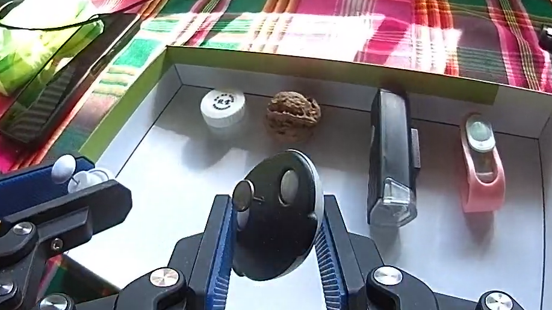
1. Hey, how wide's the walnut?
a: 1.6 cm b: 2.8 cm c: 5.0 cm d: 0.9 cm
b
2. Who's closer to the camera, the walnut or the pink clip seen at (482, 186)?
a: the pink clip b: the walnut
a
